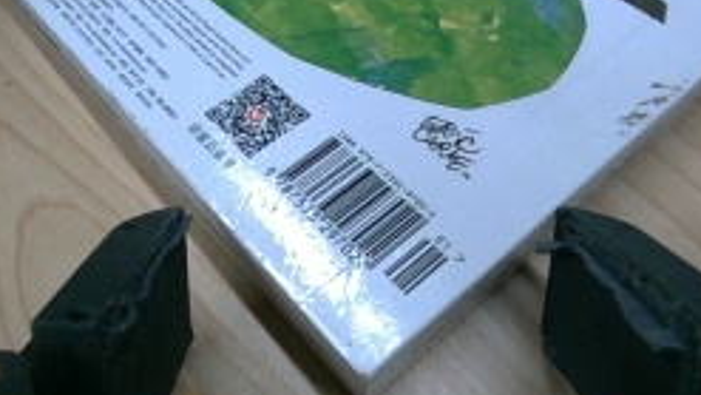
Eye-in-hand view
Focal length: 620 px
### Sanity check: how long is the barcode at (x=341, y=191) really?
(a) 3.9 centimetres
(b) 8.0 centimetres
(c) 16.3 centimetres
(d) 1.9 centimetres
(d) 1.9 centimetres

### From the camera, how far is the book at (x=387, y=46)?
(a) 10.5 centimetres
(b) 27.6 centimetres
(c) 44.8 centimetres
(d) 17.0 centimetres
(a) 10.5 centimetres

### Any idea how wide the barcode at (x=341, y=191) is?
1.1 centimetres

